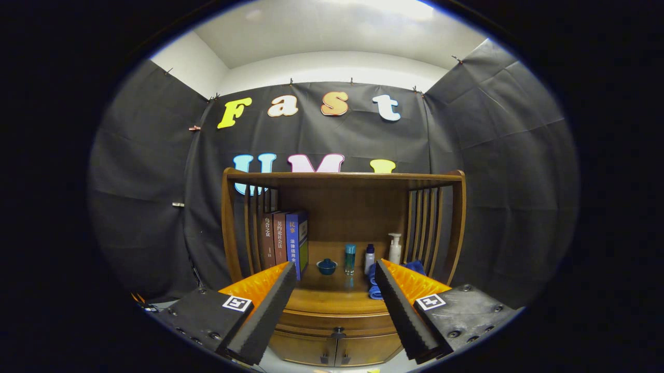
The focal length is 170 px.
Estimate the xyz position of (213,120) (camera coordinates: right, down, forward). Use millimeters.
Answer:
(-1088, -740, 1084)

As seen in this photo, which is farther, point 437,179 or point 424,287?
point 437,179

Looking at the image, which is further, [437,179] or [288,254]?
[288,254]

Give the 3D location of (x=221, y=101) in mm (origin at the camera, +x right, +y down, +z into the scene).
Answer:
(-1115, -1025, 1128)

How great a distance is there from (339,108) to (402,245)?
48.44 inches

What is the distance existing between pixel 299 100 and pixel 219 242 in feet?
4.764

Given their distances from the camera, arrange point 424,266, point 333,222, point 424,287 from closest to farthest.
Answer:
point 424,287 → point 424,266 → point 333,222

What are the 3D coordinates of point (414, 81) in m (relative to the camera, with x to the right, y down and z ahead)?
(0.941, -1.538, 1.435)

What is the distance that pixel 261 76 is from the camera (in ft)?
4.399

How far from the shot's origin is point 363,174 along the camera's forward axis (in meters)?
0.330

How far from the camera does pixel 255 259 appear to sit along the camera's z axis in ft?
1.513

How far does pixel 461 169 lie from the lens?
936 mm

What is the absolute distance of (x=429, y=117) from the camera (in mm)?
1240

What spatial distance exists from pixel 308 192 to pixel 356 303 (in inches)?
19.99

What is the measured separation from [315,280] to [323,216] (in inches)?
11.39

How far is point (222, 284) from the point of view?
3.054 ft

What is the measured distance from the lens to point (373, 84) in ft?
4.374

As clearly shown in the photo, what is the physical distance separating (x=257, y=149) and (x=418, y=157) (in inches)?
47.42

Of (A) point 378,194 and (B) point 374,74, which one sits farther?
(B) point 374,74

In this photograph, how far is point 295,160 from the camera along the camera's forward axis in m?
1.125

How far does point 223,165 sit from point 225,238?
3.291 feet

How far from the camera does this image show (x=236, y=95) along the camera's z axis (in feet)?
3.819

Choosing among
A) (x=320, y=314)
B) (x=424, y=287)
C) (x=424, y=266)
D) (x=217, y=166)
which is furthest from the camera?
(x=217, y=166)
